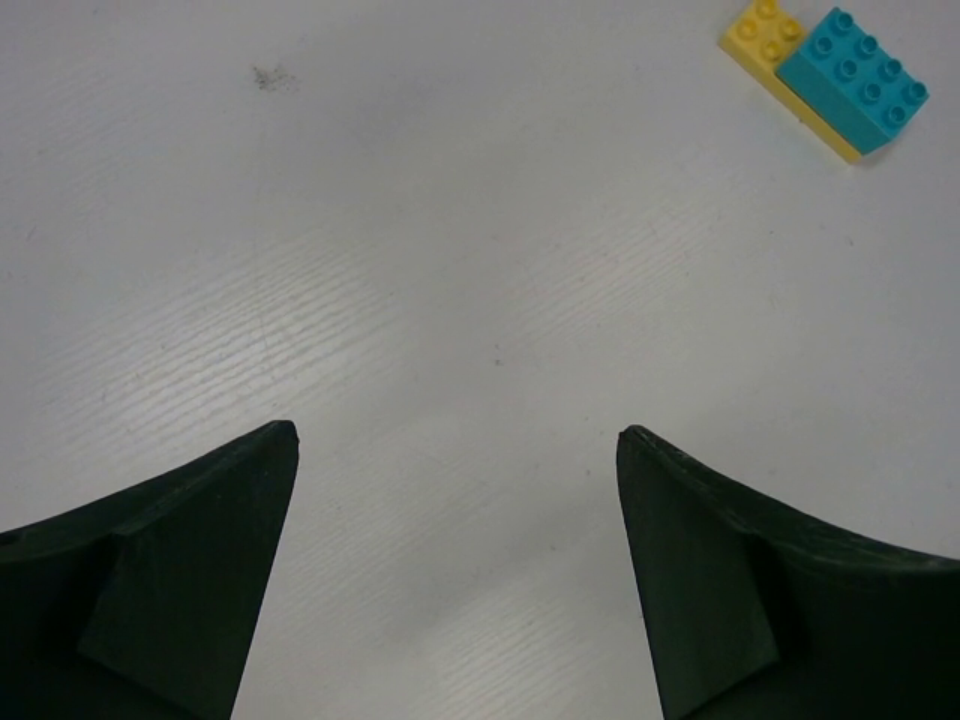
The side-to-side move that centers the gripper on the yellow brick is 15cm right.
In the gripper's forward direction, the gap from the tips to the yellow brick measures 24cm.
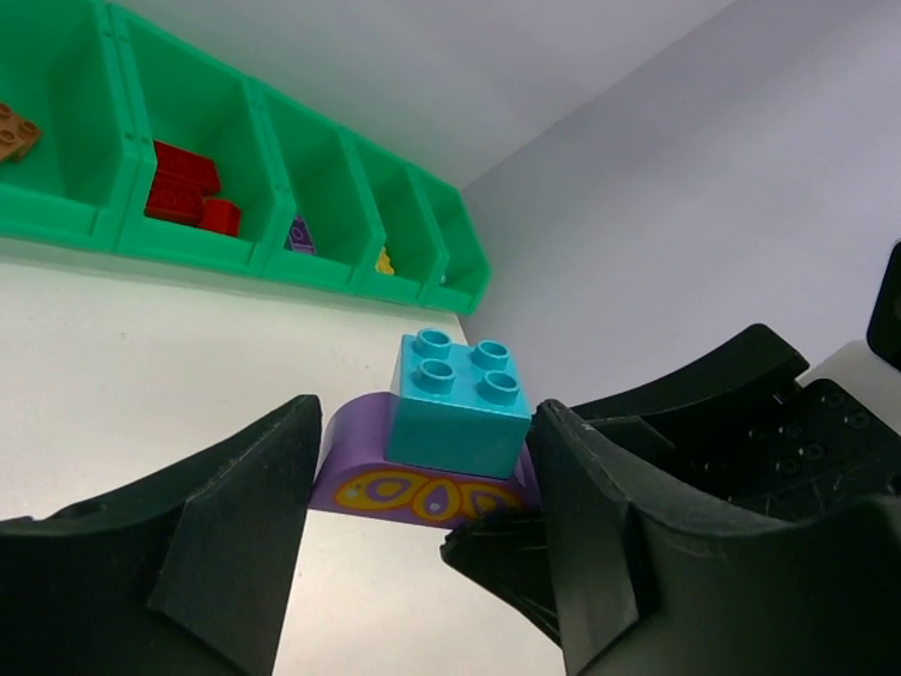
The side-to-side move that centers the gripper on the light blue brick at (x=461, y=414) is 1cm right.
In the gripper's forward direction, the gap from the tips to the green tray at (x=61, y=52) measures 33cm.
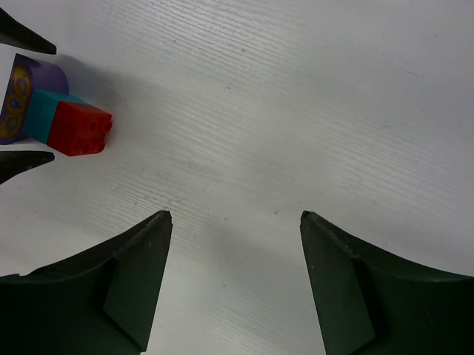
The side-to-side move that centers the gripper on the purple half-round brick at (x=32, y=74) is 13cm left.
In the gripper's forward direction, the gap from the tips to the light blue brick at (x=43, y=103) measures 8cm.
